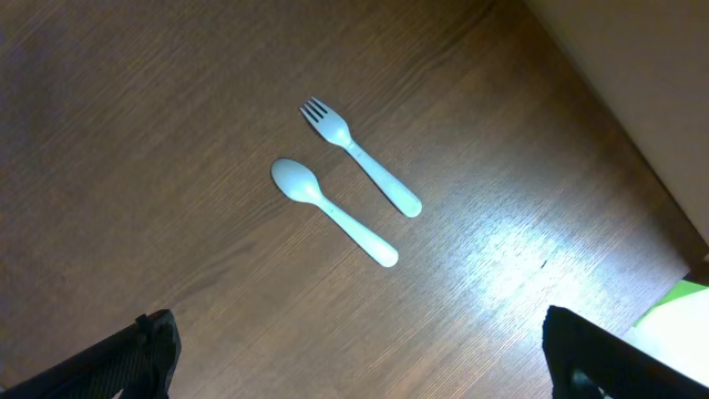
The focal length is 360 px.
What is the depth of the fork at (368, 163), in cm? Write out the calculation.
Actual span ≈ 15.9 cm
Opposite edges: (306, 101), (418, 213)
Apparent span = √((418 − 306)² + (213 − 101)²) = 158 px
Distance = focal length × actual span / apparent span = 360 × 15.9 / 158 = 36.2 cm
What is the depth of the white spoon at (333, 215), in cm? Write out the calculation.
Actual span ≈ 15.8 cm
Opposite edges: (275, 161), (388, 266)
Apparent span = √((388 − 275)² + (266 − 161)²) = 154 px
Distance = focal length × actual span / apparent span = 360 × 15.8 / 154 = 36.9 cm
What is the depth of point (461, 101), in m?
0.374
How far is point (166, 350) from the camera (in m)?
0.091
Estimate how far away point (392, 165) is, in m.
0.371
